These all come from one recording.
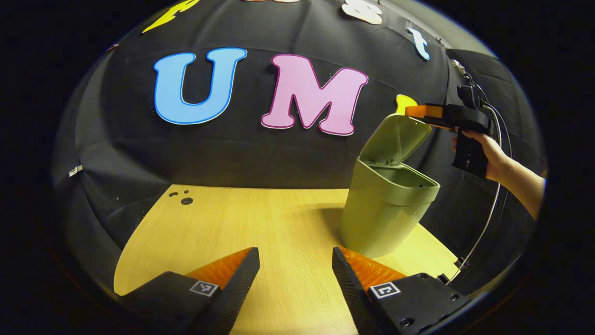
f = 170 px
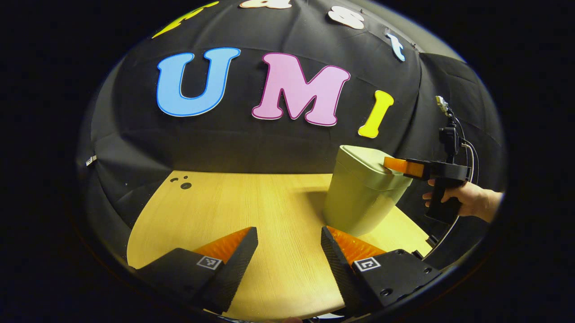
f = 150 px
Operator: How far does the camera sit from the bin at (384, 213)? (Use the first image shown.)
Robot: 316 millimetres
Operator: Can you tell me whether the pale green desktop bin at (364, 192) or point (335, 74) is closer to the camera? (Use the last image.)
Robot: The pale green desktop bin at (364, 192)
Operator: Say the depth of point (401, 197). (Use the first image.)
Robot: 288 millimetres
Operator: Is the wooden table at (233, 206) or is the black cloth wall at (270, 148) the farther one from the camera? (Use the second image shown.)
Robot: The black cloth wall
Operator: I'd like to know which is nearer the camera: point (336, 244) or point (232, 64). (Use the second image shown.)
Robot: Point (336, 244)
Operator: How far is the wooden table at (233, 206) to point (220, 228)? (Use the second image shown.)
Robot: 119 millimetres
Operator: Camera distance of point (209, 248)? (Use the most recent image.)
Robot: 88 millimetres
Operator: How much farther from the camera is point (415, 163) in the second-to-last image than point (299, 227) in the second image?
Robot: 316 millimetres
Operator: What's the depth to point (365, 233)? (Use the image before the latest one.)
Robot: 365 millimetres
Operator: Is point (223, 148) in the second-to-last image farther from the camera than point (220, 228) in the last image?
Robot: Yep
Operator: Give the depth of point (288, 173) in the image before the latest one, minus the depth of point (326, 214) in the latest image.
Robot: 203 millimetres
